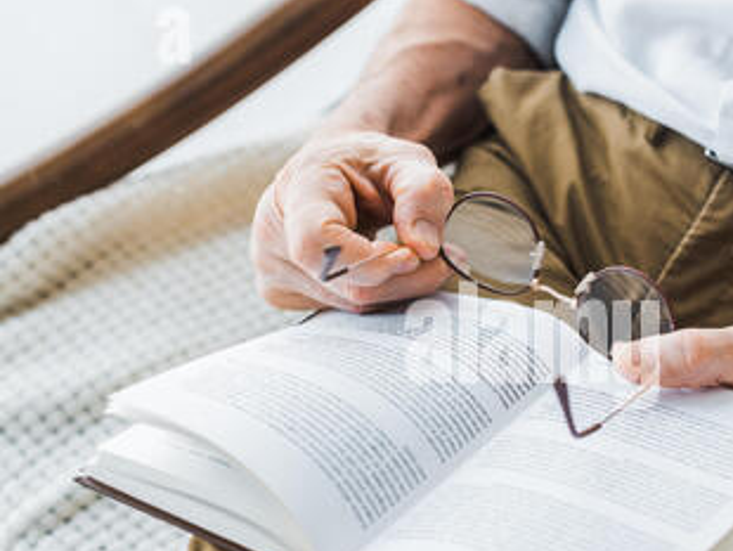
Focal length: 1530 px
### Camera-wise, the open book at (476, 488) or the eyeglasses at (516, 273), which is closer?
open book

### From end to end, how long is the eyeglasses at (516, 273), in centimeters? A rough figure will do. Just the number.
15

